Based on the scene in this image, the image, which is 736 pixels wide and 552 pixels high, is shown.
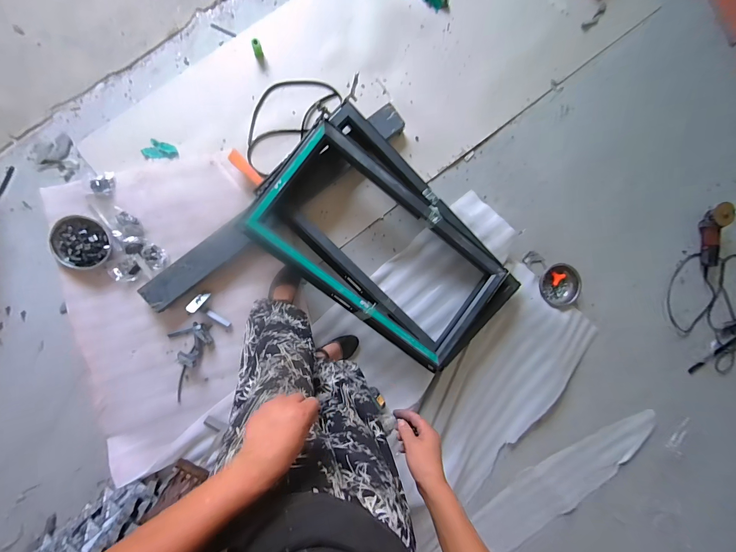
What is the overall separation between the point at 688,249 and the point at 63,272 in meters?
2.534

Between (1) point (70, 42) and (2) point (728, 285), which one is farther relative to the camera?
(2) point (728, 285)

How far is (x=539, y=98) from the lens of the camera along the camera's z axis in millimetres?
1416

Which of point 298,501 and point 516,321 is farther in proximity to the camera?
point 516,321

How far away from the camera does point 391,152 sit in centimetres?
124.0

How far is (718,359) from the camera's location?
153.5 cm

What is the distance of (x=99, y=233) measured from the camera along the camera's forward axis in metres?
1.114

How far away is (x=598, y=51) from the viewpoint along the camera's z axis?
4.732 feet

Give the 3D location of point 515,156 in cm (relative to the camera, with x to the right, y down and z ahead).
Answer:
(64.4, -52.3, 143.0)

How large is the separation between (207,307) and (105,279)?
34.4cm

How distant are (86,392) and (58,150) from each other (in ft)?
2.807

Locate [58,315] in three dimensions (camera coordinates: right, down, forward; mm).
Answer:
(-1081, 136, 1140)

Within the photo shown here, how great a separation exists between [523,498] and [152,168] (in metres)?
1.995

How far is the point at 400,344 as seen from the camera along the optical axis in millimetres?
1177

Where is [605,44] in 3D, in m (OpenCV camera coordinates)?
(1.051, -1.023, 1.445)

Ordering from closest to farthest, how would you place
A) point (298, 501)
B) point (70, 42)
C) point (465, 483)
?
point (298, 501) → point (70, 42) → point (465, 483)

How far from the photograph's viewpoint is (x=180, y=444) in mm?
1218

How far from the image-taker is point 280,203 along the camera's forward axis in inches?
43.81

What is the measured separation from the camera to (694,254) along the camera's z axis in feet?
4.884

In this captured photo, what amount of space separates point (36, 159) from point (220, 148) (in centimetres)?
59.7

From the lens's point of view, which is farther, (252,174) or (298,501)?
(252,174)

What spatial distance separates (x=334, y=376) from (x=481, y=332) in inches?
27.98

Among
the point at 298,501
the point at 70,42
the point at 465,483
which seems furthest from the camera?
the point at 465,483
